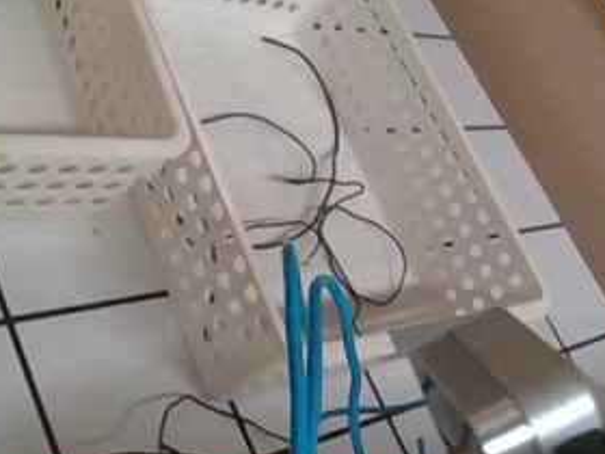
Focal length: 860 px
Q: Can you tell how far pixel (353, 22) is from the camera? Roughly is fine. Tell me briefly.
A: Relative to the camera, pixel (353, 22) sits at a depth of 609mm.
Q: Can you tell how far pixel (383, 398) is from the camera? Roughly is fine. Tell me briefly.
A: Relative to the camera, pixel (383, 398) sits at a depth of 501mm.
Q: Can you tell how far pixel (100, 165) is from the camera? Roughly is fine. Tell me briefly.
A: Relative to the camera, pixel (100, 165) sits at a depth of 397mm.
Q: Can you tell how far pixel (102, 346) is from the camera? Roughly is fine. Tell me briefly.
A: Relative to the camera, pixel (102, 346) sits at a depth of 413mm.
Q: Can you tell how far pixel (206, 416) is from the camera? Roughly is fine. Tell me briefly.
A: Relative to the camera, pixel (206, 416) sits at a depth of 425mm.
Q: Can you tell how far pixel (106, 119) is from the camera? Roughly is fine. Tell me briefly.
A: Relative to the camera, pixel (106, 119) sits at a depth of 453mm.
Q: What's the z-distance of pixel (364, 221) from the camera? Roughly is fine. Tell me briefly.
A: From the lens, pixel (364, 221) is about 573mm away.
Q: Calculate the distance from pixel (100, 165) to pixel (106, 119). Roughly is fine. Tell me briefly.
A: Pixel (100, 165) and pixel (106, 119) are 63mm apart.
